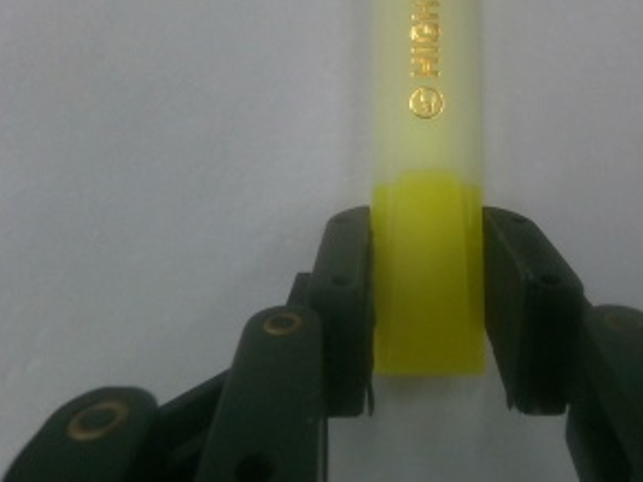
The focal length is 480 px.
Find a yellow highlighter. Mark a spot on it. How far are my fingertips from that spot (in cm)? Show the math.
Where the fingertips would meet: pixel (422, 249), depth ≈ 11.4 cm
Yellow highlighter: pixel (428, 95), depth ≈ 9.2 cm
Ahead = object depth - fingertip depth = 9.2 - 11.4 = -2.2 cm
Right of the fingertips ≈ -0.1 cm
Down from the fingertips ≈ -3.1 cm
Straight-line distance = √(ahead² + right² + down²) = √((-2.2)² + (-0.1)² + (-3.1)²) = 3.8 cm
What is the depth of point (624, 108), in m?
0.125
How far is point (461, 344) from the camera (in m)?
0.087
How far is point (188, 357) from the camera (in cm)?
11.1
